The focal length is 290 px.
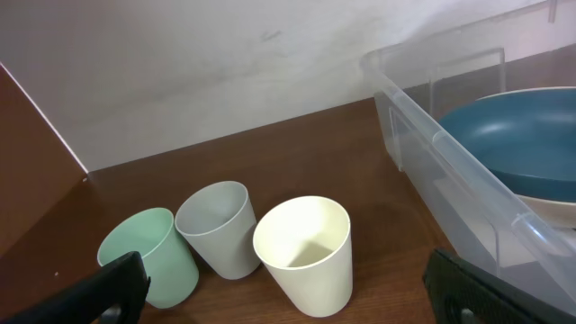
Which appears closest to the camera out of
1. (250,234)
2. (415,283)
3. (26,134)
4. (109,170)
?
(415,283)

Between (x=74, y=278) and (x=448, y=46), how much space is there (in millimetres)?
583

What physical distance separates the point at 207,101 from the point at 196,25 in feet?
0.475

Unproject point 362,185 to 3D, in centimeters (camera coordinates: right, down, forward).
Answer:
(9.5, 3.0, 38.3)

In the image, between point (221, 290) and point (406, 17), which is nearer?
point (221, 290)

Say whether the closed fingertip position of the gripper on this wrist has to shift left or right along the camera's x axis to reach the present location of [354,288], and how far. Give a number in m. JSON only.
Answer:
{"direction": "right", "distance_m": 0.060}

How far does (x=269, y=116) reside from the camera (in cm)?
62.7

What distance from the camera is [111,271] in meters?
0.077

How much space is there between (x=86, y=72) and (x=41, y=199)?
27.0cm

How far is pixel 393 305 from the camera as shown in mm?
244

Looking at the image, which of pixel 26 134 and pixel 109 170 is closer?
pixel 26 134

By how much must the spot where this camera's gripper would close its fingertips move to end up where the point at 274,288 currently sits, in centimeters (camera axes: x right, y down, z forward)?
(-1.3, 9.1, 19.5)

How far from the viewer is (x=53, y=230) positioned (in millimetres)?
513

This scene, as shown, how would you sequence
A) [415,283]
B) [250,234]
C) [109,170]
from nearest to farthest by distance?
[415,283], [250,234], [109,170]

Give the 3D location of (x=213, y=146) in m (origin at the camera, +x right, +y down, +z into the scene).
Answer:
(-0.161, -0.036, 0.624)

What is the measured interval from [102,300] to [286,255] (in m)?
0.207

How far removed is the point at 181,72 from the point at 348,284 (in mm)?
515

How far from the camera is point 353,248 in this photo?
0.995ft

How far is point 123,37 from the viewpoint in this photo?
1.804 ft

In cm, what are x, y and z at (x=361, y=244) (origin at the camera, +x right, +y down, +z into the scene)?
(7.5, 8.5, 30.5)

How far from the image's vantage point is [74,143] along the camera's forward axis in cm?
66.4

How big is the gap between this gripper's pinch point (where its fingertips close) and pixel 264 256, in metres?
0.142

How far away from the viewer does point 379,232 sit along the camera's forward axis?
31.2 centimetres

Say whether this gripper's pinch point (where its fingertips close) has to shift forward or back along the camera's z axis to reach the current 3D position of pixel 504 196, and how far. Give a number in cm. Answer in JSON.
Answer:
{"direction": "forward", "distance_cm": 4.1}

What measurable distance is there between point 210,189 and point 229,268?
0.085m

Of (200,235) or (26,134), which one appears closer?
(200,235)

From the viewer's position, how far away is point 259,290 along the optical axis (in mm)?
293
